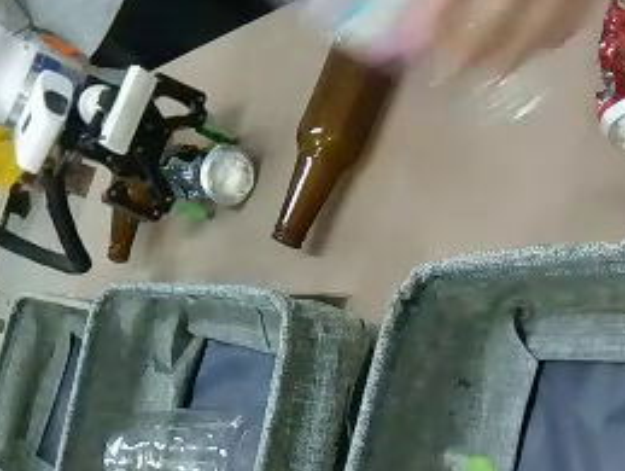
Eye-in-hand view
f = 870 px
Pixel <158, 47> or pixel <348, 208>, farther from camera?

Pixel <158, 47>.

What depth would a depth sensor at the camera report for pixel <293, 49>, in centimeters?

86.7cm.

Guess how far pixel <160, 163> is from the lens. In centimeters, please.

85.5cm.

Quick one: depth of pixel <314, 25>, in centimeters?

85.1cm.

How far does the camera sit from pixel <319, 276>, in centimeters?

68.6cm.

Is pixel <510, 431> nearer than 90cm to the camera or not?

Yes.

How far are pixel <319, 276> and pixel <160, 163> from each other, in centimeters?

25.2cm.

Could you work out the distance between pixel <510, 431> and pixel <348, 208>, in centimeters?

27.1cm.

